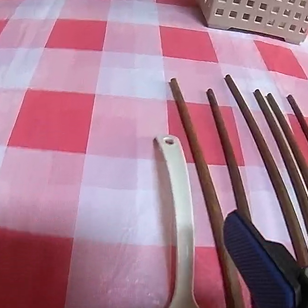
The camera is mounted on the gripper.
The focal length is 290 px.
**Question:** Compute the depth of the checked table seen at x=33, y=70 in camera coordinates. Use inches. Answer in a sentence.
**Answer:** From where the picture was taken, the checked table seen at x=33, y=70 is about 8.8 in away.

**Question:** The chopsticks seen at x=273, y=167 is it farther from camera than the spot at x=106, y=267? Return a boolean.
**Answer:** true

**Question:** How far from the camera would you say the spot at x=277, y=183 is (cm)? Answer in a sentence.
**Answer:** The range from the camera to the spot at x=277, y=183 is 19.4 cm.

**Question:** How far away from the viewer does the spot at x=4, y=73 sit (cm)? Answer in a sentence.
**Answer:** Seen from the camera, the spot at x=4, y=73 lies at a depth of 21.7 cm.

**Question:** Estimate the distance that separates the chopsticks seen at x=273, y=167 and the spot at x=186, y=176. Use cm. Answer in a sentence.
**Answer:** From the chopsticks seen at x=273, y=167 to the spot at x=186, y=176 it is 6.9 cm.

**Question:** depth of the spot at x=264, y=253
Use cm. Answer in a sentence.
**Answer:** Along the camera's viewing axis, the spot at x=264, y=253 is 8.9 cm out.

